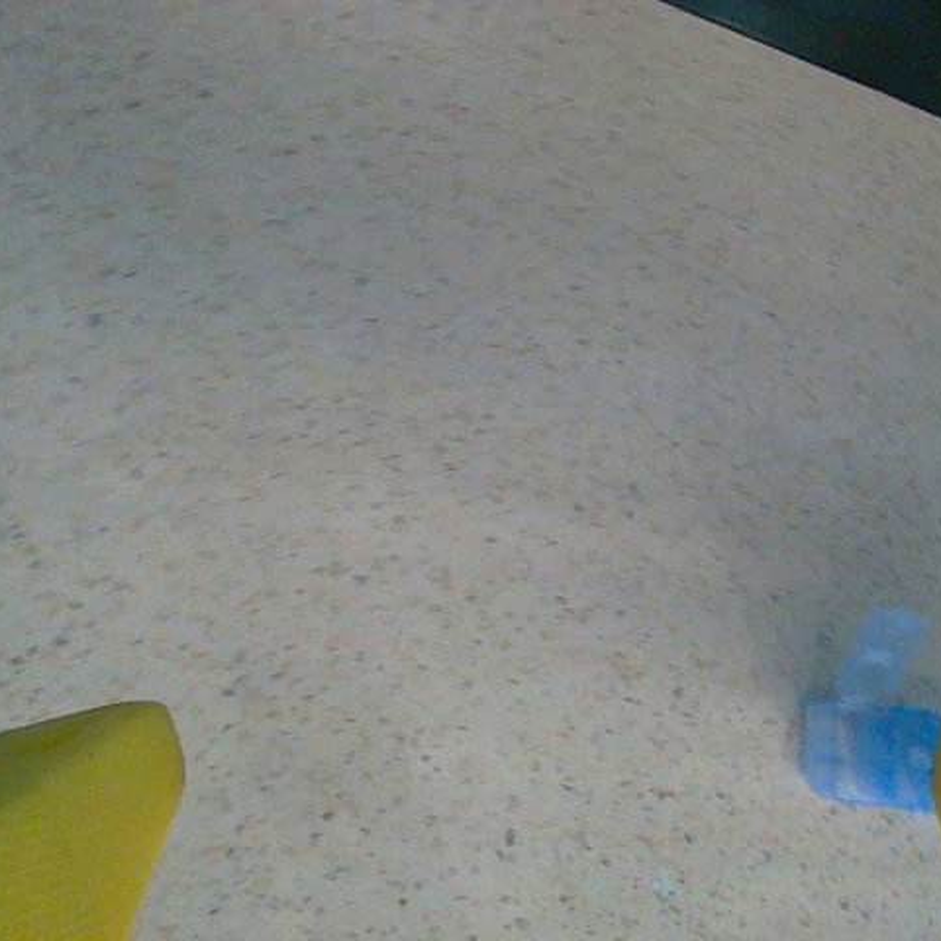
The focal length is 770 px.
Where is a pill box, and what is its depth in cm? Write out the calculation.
Location: (871, 751)
Edge pixels: (863, 804), (889, 610)
Span in the image = √((889 − 863)² + (804 − 610)²) = 196 px
Real span ≈ 7.8 cm
Distance = focal length × real span ÷ span in the image = 770 × 7.8 ÷ 196 = 30.6 cm
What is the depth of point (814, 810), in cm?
31.2
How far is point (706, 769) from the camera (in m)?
0.300
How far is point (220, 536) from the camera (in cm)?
26.2
